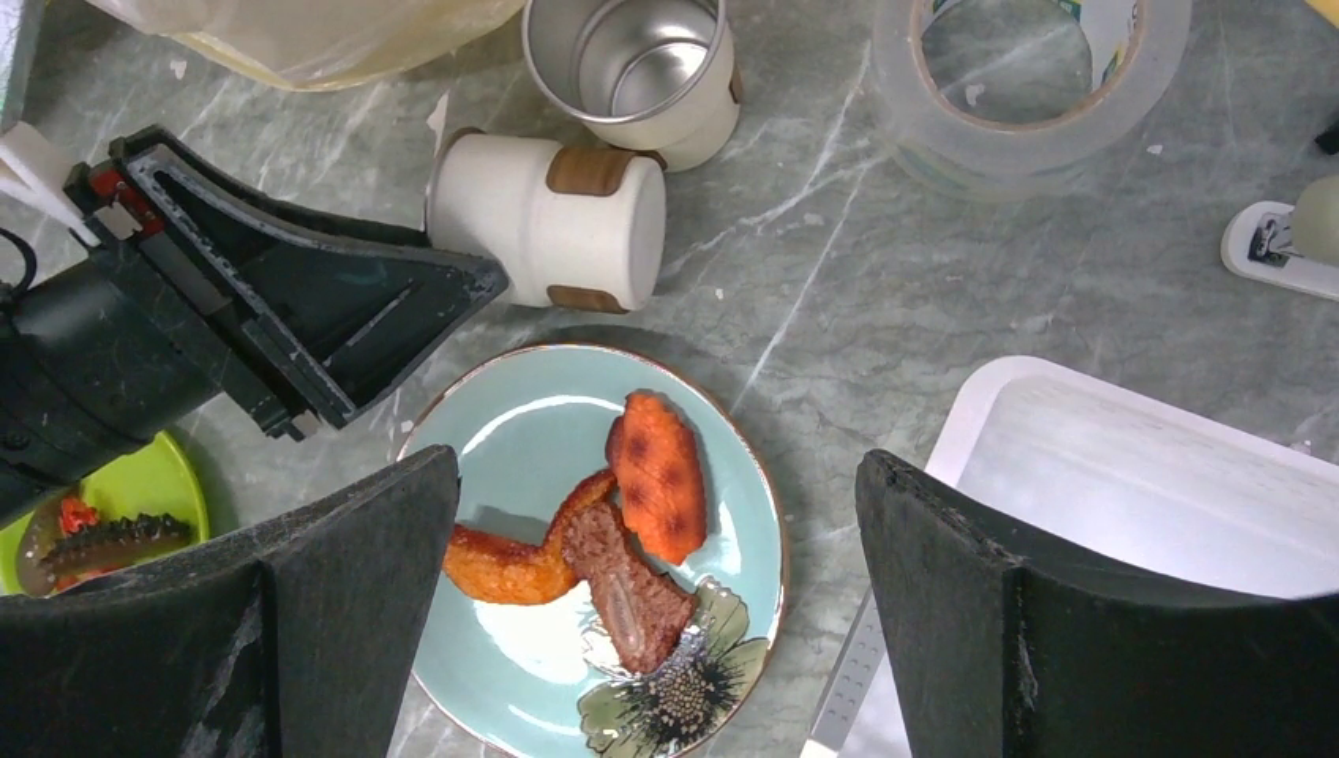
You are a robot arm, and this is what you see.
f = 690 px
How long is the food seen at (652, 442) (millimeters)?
76 mm.

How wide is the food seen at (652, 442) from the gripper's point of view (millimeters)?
36 mm.

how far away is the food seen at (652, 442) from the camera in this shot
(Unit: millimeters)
300 mm.

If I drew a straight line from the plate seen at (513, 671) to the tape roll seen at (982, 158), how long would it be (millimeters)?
308 mm.

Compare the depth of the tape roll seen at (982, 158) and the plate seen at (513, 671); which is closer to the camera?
The tape roll.

